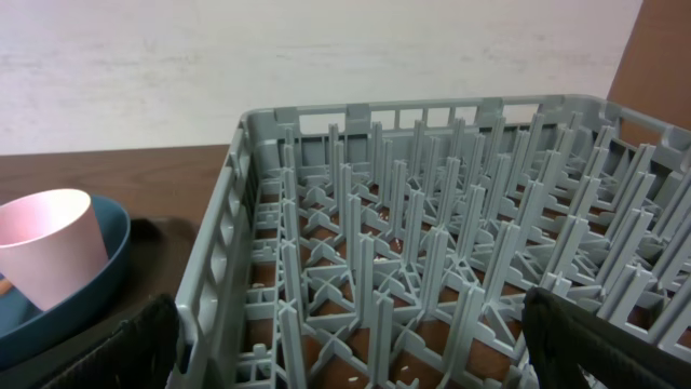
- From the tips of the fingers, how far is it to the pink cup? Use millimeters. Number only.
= 264
